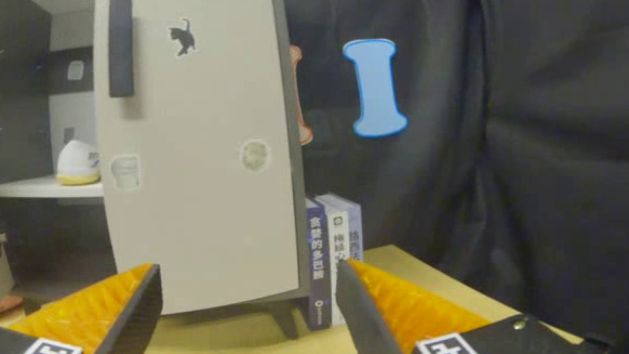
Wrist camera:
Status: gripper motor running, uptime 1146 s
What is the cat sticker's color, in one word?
Black
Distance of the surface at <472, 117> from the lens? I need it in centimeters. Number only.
103
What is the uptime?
1146 s
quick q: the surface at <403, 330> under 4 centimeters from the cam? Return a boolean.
False
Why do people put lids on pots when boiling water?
A lid traps heat so the water boils faster.
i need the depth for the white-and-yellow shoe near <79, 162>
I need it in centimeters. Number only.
44
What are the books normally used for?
Reading
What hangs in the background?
Dark fabric or curtain
